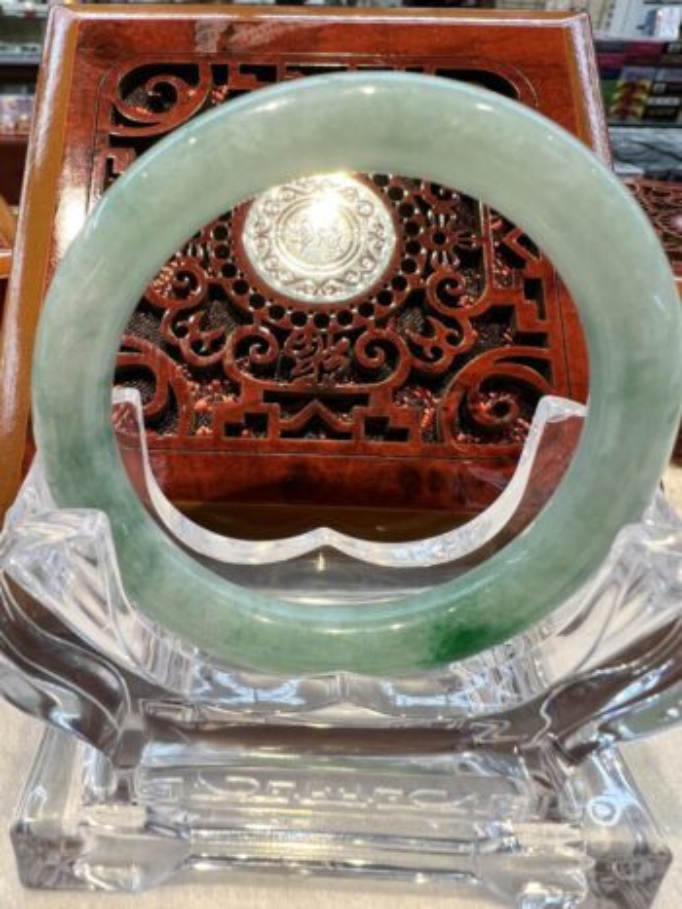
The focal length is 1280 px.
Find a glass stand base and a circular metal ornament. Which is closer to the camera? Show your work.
Glass stand base: pixel (340, 814), depth ≈ 15.8 cm
Circular metal ornament: pixel (320, 238), depth ≈ 20.0 cm
Depths: 15.8 < 20.0
Closer to the camera: glass stand base
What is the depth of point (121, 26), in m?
0.20
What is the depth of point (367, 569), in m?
0.19
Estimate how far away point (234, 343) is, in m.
0.20
